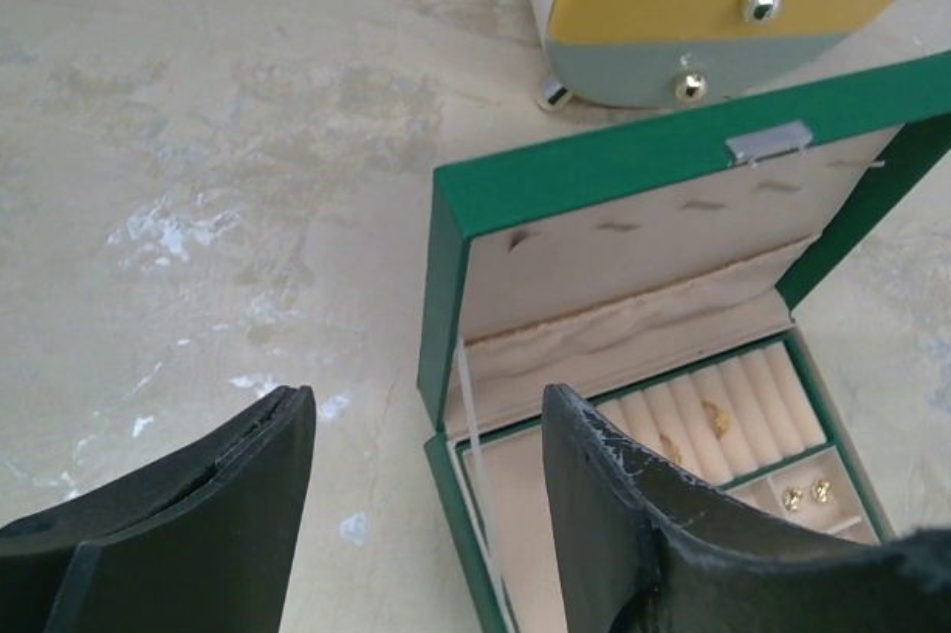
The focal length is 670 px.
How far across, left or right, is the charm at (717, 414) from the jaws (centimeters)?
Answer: 15.1 centimeters right
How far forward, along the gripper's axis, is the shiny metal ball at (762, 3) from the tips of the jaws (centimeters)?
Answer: 27.7 centimeters
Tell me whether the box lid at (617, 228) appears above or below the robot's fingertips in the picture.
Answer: above
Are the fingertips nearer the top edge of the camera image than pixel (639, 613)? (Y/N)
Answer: Y
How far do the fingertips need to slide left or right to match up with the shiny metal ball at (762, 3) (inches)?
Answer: 6.8 inches right
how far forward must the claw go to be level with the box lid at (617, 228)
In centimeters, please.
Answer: 11.7 centimeters
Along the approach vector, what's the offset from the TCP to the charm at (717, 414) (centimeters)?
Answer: 11.6 centimeters
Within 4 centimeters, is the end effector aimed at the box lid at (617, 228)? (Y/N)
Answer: N
